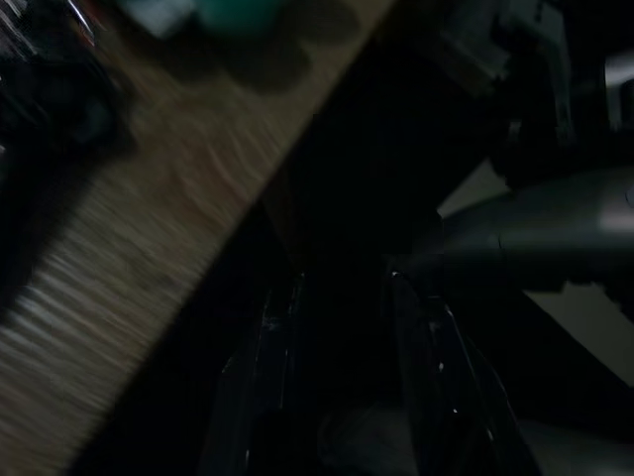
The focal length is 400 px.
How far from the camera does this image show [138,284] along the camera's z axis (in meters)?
0.116

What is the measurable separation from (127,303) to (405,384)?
81 millimetres

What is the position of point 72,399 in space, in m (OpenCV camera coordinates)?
(-0.066, 0.044, 0.106)

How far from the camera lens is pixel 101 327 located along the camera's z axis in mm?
112

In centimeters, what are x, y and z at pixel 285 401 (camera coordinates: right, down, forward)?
(-0.5, 2.7, 6.6)

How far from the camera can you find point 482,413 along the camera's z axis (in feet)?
0.216

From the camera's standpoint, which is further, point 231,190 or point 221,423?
point 231,190

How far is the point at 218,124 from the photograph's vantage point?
0.129 m

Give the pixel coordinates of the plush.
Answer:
[233, 15]

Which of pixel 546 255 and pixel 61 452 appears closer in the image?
pixel 61 452

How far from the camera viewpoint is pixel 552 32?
0.251 m

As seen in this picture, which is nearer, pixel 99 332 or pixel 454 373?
pixel 454 373

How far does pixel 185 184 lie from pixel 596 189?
292 millimetres

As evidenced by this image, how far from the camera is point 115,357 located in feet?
0.363

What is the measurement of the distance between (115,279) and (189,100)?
0.196 feet

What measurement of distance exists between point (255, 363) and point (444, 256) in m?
0.286

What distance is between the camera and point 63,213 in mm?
115

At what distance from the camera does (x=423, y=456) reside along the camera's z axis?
0.262 feet
